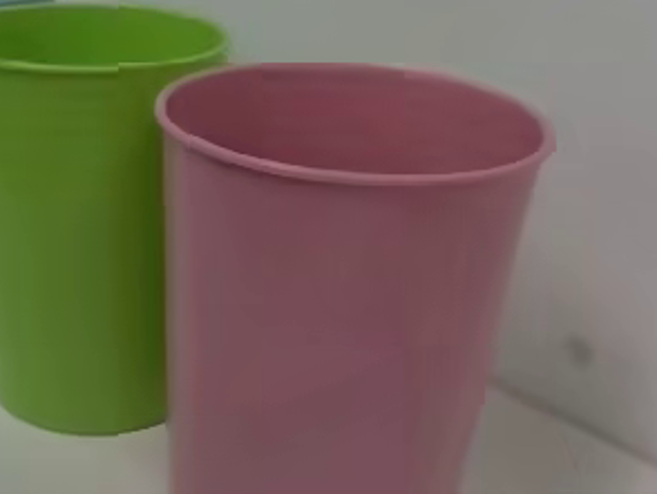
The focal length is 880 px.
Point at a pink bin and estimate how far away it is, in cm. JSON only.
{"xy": [351, 349], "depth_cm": 34.1}
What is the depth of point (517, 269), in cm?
55.4
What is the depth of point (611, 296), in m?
0.518
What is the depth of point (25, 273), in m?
0.480
